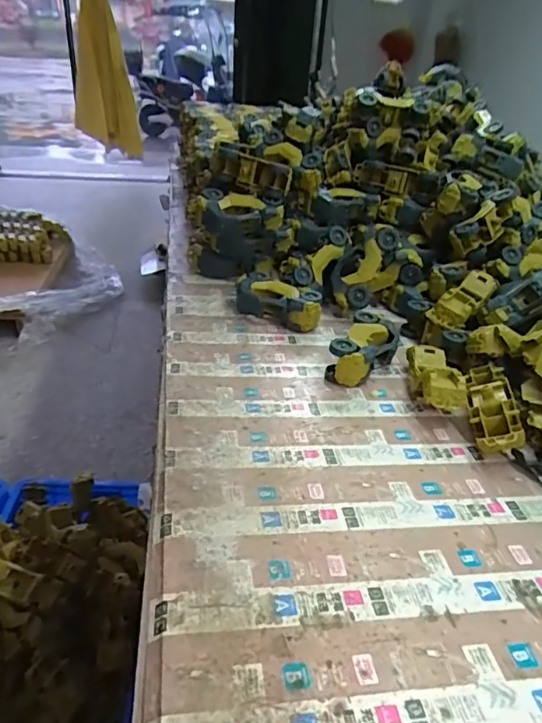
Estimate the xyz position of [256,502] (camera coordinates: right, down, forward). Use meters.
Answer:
(-0.015, 0.151, 0.543)

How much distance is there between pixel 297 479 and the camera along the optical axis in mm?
577

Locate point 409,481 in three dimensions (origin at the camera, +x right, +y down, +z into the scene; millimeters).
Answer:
(160, 139, 588)

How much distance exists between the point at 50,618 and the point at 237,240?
2.503 ft

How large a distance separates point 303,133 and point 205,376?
67.4cm

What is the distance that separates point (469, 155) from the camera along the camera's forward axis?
43.35 inches

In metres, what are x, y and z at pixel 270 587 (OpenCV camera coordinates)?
(0.000, 0.203, 0.455)

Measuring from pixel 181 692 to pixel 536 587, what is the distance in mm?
335

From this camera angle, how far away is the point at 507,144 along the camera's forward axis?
1192mm

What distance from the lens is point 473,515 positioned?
552 mm

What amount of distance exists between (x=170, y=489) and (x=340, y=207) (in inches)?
30.31

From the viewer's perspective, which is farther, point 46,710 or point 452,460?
point 46,710

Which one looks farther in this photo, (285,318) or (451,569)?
(285,318)

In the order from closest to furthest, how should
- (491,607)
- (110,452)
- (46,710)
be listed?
(491,607) → (46,710) → (110,452)

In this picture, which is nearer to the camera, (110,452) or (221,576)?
(221,576)

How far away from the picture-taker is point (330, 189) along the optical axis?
1.100 metres

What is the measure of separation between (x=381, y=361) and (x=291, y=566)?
0.424 metres

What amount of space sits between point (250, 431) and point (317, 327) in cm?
32.3

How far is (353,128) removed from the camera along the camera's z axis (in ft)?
3.612

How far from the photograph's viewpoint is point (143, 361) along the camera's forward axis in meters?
2.084

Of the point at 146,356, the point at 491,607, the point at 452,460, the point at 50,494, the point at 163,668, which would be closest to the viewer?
the point at 163,668

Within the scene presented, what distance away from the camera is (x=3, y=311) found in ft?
7.293

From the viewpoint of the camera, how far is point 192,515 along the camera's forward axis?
0.516 meters
